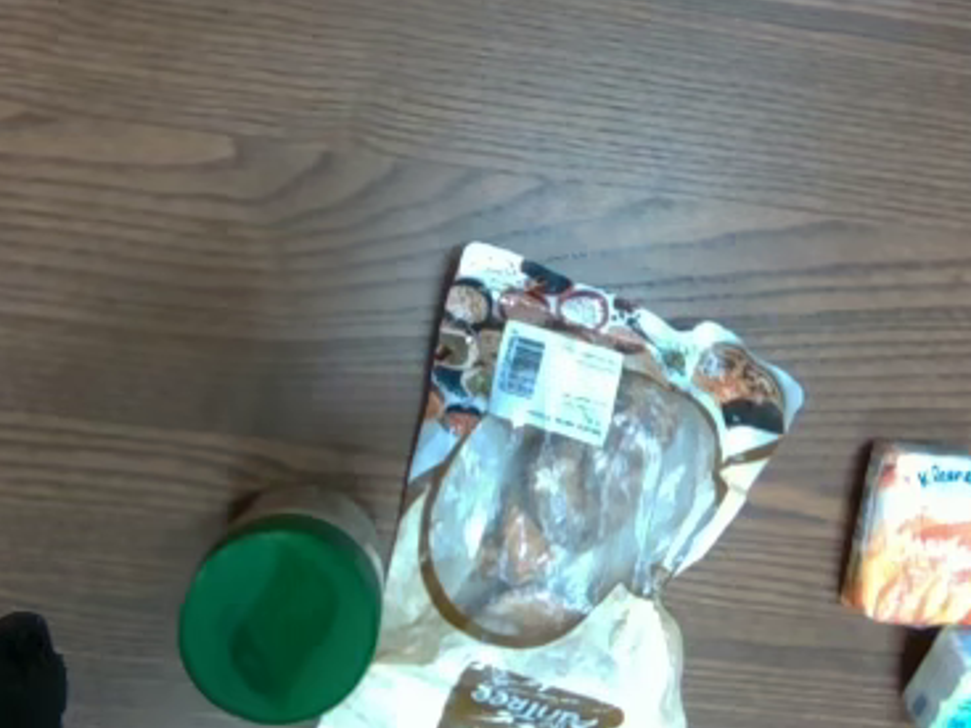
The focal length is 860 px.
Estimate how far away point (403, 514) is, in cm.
36.8
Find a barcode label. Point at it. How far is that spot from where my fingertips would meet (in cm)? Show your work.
Where the fingertips would meet: at (478, 665), depth: about 9.5 cm
Barcode label: at (562, 371), depth: about 34.0 cm
Forward = object depth - fingertip depth = 34.0 - 9.5 = 24.5 cm
Right of the fingertips: about 3.1 cm
Down from the fingertips: about -3.0 cm
Total distance = sqrt(forward^2 + right^2 + down^2) = sqrt(24.5^2 + 3.1^2 + (-3.0)^2) = 24.9 cm
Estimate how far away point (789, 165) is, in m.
0.38
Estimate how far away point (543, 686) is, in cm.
34.3
